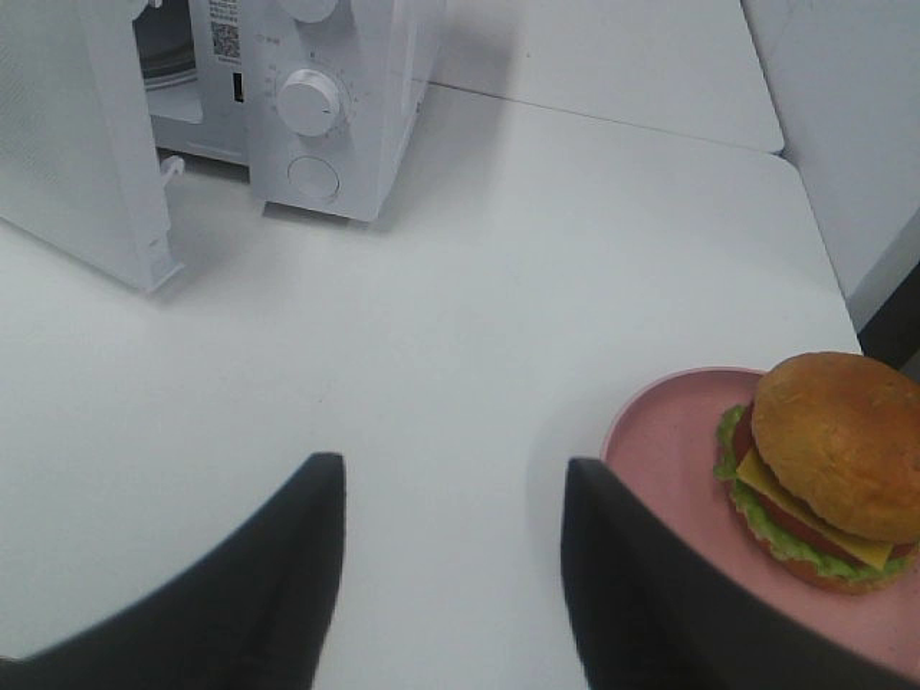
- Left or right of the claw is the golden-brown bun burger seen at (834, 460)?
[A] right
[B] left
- [A]
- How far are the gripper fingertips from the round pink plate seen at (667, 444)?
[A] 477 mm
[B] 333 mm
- [B]
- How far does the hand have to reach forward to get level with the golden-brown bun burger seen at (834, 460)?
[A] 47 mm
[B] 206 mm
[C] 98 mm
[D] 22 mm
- [B]
